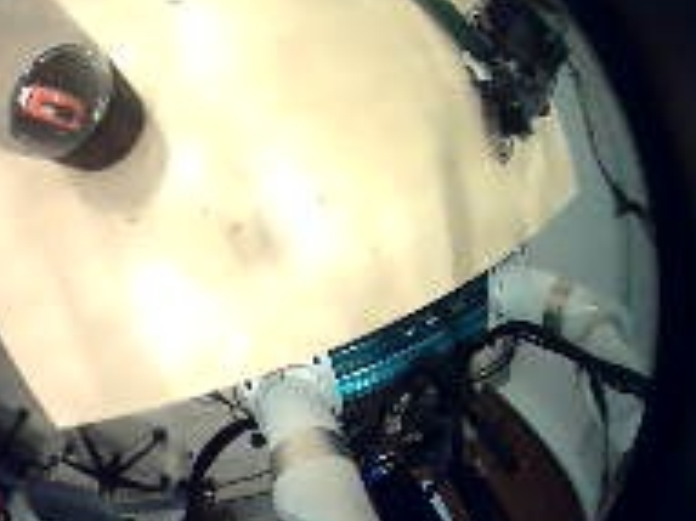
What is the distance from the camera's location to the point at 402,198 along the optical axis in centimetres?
36.8

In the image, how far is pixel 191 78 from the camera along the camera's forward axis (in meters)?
0.244

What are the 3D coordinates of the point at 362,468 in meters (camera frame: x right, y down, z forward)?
(0.088, 0.441, 0.562)

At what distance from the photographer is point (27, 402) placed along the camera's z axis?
0.567 m

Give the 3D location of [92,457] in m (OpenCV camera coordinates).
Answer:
(-1.033, 0.969, 0.675)

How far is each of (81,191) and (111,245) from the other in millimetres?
76

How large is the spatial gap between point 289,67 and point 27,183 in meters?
0.349

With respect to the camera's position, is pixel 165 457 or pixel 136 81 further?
pixel 165 457

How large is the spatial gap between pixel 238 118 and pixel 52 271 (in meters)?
0.293

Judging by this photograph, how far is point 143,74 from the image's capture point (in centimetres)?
21.9

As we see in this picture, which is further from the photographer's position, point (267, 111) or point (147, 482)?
point (147, 482)

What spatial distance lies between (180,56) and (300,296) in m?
0.312

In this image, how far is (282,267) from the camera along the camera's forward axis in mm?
314

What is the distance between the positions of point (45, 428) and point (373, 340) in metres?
1.675

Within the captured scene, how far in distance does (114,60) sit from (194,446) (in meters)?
1.512

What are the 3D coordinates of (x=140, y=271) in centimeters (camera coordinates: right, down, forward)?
(-22.1, 0.8, 24.2)

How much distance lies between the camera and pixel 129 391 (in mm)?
250

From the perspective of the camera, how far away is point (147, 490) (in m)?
0.840

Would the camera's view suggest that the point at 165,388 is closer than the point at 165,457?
Yes

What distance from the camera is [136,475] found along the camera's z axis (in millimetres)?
906

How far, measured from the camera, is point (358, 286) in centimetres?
35.9
